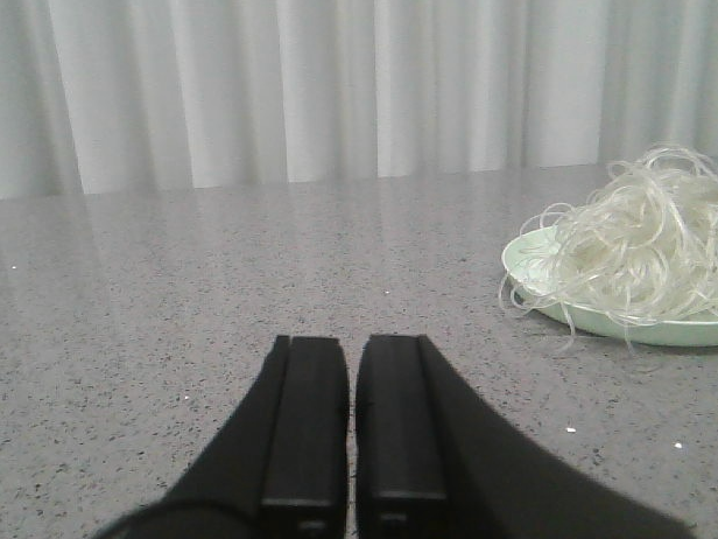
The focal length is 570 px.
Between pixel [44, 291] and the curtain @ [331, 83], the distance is 46 cm.
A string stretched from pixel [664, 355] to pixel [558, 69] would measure 55 cm.
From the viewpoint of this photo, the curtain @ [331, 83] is 76 cm away.
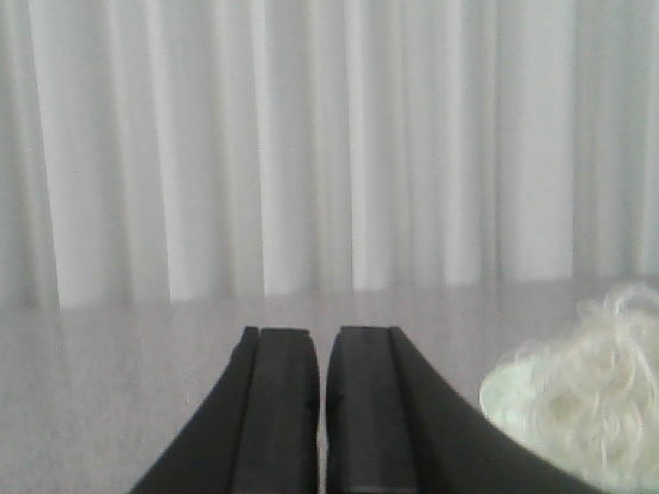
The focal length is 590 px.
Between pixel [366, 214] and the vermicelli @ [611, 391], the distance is 49 cm.
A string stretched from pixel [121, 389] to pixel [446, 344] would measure 31 cm.
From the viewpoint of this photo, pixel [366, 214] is 81 cm away.
